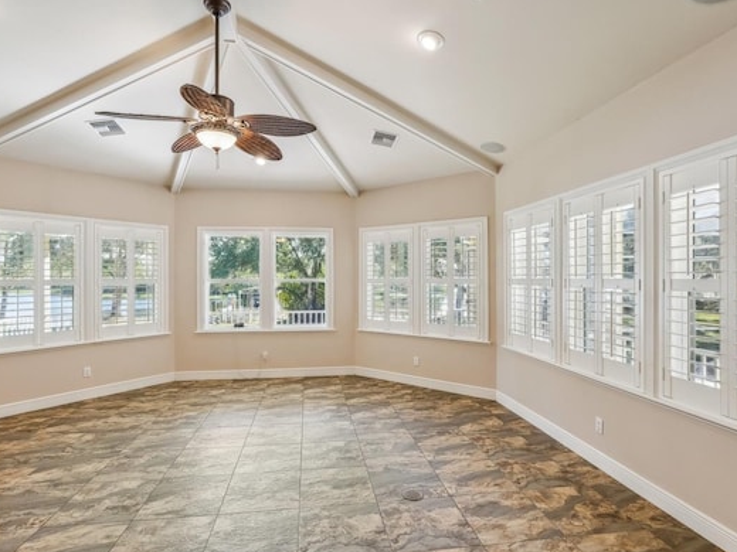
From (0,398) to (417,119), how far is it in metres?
5.50

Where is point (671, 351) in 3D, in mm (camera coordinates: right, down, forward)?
(1997, 499, 2674)

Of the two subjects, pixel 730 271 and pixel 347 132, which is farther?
pixel 347 132

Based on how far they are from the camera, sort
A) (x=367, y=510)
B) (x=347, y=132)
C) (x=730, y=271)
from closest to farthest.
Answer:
(x=730, y=271)
(x=367, y=510)
(x=347, y=132)

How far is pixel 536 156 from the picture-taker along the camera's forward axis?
4170 millimetres

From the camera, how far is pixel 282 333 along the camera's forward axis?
6217 mm

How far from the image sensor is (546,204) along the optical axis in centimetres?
399

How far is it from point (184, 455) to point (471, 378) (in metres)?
3.41

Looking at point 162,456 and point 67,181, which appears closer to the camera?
point 162,456

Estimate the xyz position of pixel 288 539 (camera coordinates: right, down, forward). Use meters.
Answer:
(-0.48, 1.57, 2.40)

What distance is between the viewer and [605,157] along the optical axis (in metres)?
3.23

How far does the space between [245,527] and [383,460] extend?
4.16 feet

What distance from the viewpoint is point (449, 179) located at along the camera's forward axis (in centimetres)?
541

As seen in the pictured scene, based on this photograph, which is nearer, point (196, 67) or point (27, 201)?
point (196, 67)

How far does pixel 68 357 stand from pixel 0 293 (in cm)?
104

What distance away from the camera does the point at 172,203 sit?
236 inches

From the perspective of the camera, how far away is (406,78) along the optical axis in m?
3.45

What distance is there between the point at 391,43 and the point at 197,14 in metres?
1.47

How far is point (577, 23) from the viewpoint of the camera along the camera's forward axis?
252 centimetres

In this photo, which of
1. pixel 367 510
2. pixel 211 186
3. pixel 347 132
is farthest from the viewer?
pixel 211 186

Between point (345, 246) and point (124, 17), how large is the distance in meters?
3.97

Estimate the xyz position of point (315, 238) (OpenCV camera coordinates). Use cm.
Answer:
(-85, -60, 643)

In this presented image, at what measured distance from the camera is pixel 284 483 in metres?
3.05
